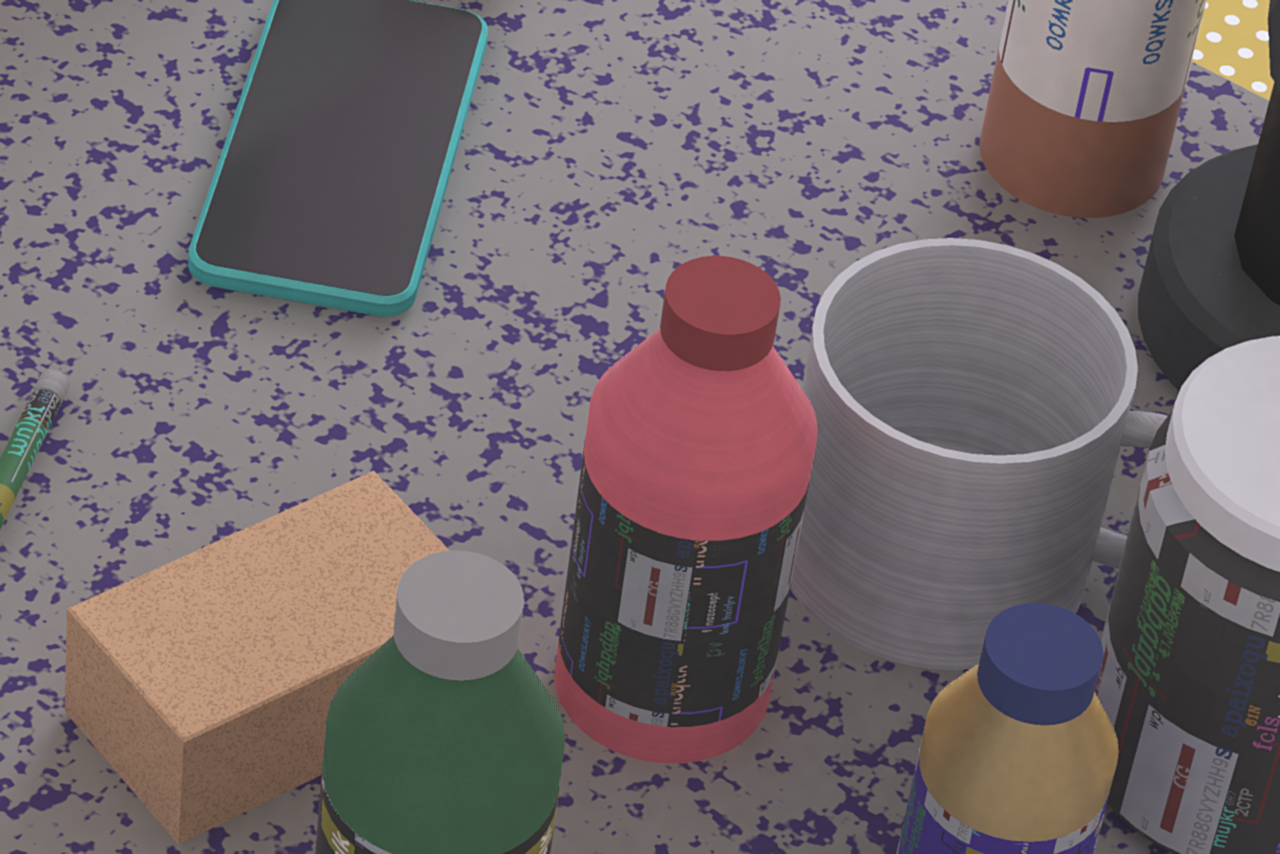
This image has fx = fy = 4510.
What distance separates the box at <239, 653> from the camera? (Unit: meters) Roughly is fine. 1.2
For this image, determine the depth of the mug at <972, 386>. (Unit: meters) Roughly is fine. 1.3
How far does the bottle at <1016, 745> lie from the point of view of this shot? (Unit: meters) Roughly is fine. 1.1
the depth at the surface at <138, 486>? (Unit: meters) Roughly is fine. 1.3
